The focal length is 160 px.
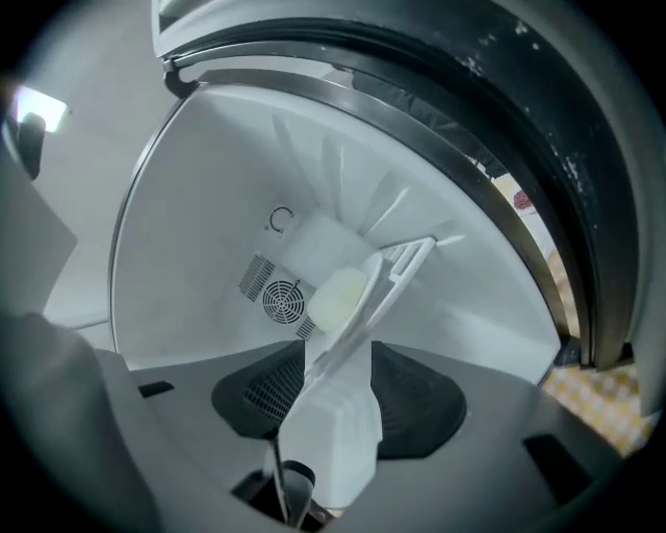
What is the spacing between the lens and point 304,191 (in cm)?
19.8

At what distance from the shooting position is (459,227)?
0.07 meters

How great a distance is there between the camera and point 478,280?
94mm

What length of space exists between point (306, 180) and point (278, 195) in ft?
0.43

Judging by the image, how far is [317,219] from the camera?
10.49 inches

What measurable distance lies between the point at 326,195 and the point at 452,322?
0.850 feet

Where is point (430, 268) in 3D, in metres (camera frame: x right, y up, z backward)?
(0.101, -0.002, -0.151)

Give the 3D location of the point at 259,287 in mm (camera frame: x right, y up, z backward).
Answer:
(-140, -41, -281)

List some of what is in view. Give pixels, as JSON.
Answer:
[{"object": "plate", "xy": [372, 273]}, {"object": "shelf", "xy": [407, 259]}]

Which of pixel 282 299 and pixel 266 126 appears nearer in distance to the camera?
pixel 266 126

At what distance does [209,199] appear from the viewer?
0.16 meters

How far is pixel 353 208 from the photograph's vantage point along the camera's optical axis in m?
0.15

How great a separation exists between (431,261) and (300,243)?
8.16 inches

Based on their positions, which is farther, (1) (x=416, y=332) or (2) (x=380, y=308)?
(1) (x=416, y=332)

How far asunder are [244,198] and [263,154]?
3.65 inches

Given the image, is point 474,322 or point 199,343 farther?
point 199,343

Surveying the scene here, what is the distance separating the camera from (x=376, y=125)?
0.181ft

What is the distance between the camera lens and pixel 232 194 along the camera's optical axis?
0.19 m
